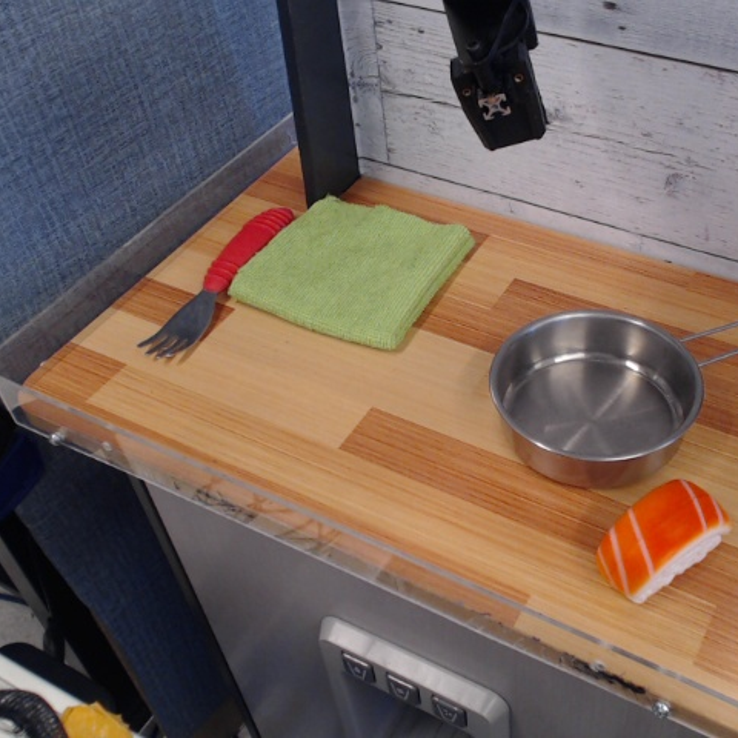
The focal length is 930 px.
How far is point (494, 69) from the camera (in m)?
0.352
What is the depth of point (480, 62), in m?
0.336
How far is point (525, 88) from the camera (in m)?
0.360
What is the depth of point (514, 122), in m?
0.386
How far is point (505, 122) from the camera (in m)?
0.386
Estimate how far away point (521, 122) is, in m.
0.387
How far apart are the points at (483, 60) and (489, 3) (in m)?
0.028
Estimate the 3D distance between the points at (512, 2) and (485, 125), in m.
0.050
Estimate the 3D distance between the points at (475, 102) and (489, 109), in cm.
1.1
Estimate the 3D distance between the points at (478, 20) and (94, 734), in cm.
26.8
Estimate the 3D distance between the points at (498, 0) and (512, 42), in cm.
7.9
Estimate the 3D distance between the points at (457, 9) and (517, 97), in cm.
3.9
